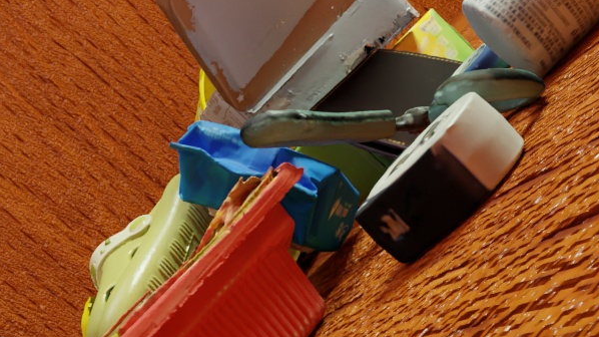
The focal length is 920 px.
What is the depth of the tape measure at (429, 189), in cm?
38.7
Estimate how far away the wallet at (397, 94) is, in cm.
66.4
